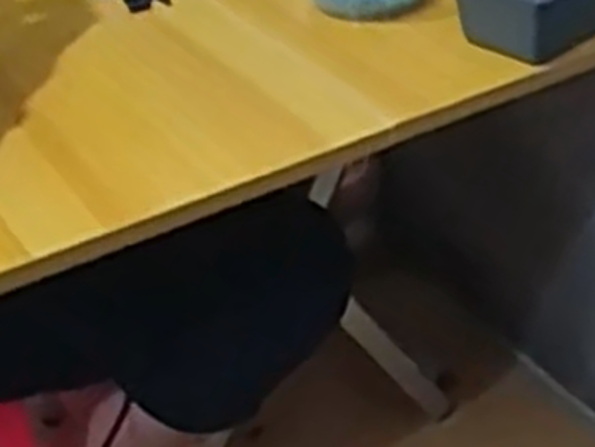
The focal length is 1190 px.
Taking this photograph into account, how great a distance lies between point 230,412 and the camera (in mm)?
983

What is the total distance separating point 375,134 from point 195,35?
0.744 ft

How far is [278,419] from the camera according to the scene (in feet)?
4.188

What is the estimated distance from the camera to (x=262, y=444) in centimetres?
125.3

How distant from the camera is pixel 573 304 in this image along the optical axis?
1230 mm

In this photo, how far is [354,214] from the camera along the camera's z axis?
148.5 cm

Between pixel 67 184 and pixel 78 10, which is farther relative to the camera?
pixel 78 10

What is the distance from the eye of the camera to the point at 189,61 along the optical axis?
0.930m

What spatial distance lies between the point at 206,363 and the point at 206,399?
5.6 cm

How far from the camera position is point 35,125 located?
83.2 cm

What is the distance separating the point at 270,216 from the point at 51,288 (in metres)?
0.201

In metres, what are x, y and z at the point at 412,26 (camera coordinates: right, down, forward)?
(0.092, -0.158, 0.946)

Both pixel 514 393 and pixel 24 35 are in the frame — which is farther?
pixel 514 393

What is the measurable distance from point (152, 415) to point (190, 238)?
0.194 m

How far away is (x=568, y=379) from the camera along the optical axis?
1292mm

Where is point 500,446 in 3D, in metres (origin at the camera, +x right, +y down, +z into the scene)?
(0.210, 0.231, 1.233)

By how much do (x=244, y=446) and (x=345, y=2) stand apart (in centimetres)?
52.2

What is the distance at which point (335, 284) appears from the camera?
3.134 feet

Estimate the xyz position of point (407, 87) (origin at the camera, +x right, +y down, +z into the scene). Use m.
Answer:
(0.085, -0.106, 0.918)

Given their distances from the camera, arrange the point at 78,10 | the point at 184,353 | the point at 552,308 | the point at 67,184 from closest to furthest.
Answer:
the point at 67,184
the point at 184,353
the point at 78,10
the point at 552,308

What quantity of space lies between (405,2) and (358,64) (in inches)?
2.48

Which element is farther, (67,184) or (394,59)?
(394,59)

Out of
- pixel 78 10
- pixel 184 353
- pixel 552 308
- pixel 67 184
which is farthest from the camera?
pixel 552 308
